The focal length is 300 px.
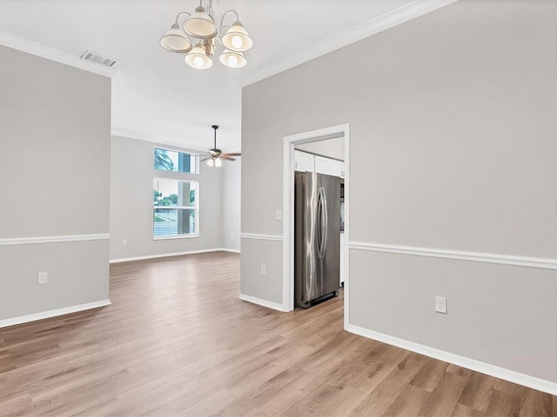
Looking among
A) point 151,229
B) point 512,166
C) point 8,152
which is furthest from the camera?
point 151,229

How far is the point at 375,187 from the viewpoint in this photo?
9.55 feet

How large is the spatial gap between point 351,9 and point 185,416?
337cm

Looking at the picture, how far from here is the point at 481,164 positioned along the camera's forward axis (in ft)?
7.61

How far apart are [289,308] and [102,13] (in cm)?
362

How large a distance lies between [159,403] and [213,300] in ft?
7.20

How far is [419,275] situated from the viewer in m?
2.62

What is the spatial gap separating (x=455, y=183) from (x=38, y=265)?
4331 millimetres

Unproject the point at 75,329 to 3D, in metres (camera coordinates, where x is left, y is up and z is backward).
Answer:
(2.08, -1.24, -3.02)

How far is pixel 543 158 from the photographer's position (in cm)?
208

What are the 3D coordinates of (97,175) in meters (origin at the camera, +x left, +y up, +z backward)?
(2.33, 0.42, -3.80)

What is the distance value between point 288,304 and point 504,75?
3017 millimetres

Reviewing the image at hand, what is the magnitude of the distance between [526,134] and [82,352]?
3.88 m

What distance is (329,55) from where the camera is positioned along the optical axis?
3236 millimetres

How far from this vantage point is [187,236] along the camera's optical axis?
8404 millimetres

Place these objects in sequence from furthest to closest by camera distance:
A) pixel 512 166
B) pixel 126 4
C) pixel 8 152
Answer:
1. pixel 8 152
2. pixel 126 4
3. pixel 512 166

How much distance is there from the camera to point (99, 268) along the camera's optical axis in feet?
12.5

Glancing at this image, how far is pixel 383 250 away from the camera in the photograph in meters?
2.83

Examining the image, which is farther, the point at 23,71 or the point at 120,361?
the point at 23,71

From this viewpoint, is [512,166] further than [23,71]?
No

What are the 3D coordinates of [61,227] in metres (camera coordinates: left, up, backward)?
(2.57, -0.23, -3.50)

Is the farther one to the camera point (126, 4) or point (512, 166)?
point (126, 4)

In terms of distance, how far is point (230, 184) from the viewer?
357 inches
